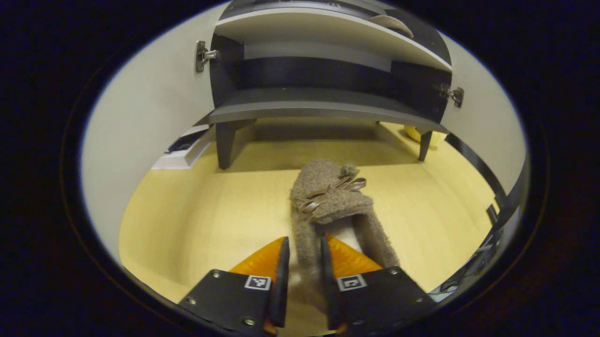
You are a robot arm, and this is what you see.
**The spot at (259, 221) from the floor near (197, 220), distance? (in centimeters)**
Around 10.2 cm, point to point.

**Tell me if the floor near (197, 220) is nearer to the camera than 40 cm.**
yes

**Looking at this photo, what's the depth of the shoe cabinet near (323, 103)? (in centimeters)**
Approximately 20.8 cm.

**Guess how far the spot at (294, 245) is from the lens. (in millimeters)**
160 mm from the camera.

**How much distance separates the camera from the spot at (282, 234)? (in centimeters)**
Somewhere near 17.4 cm.

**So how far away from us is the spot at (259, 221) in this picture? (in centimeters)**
Maybe 18.6 cm.

